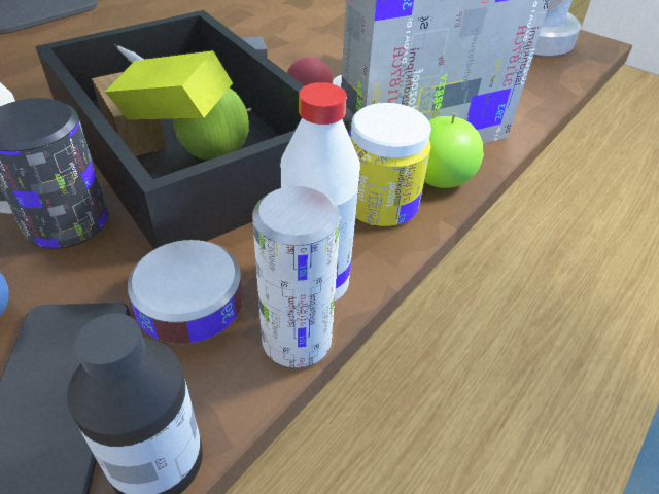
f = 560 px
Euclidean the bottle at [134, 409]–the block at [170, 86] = 299 mm
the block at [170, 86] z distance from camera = 475 mm
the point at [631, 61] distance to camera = 2328 mm
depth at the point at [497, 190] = 588 mm
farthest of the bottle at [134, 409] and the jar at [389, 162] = the jar
